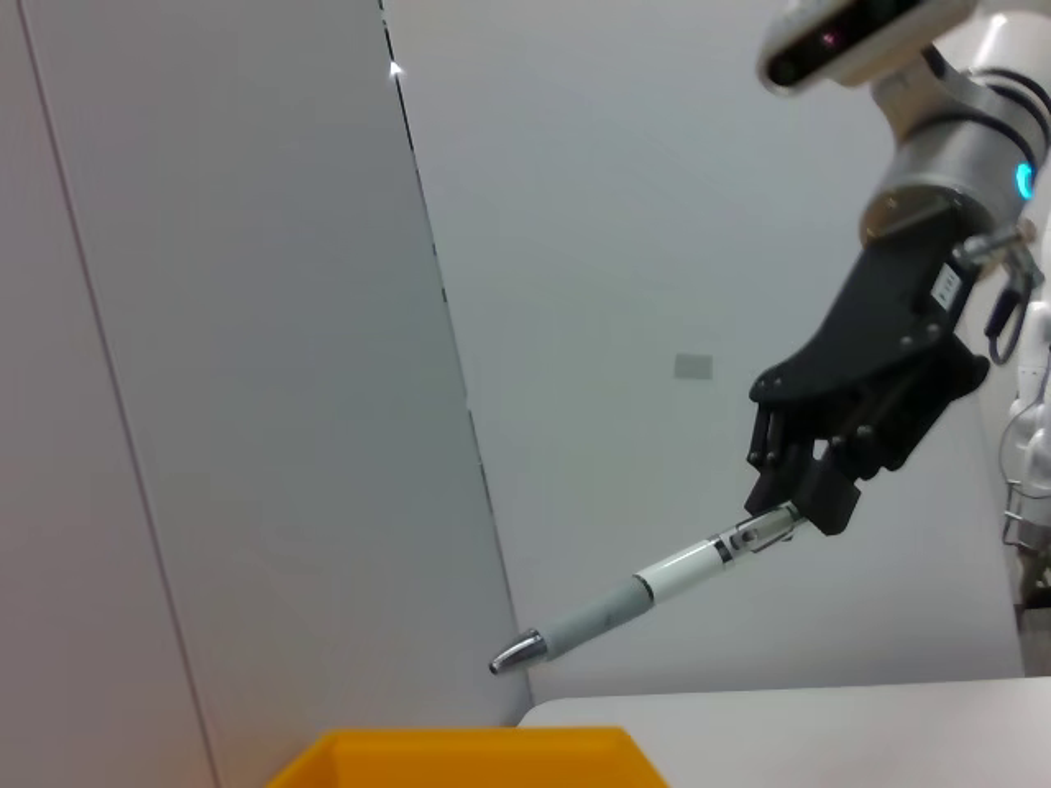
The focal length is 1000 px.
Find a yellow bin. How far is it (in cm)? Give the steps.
Location: (495, 755)
Endpoints: (298, 758), (646, 758)
Apparent size = 646 - 298 = 348 px
True size: about 19.3 cm
Distance from the camera = focal length * true size / apparent size = 1000 * 19.3 / 348 = 55.5 cm
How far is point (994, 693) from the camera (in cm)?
72.3
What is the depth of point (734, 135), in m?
0.782
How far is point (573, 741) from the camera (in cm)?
52.1
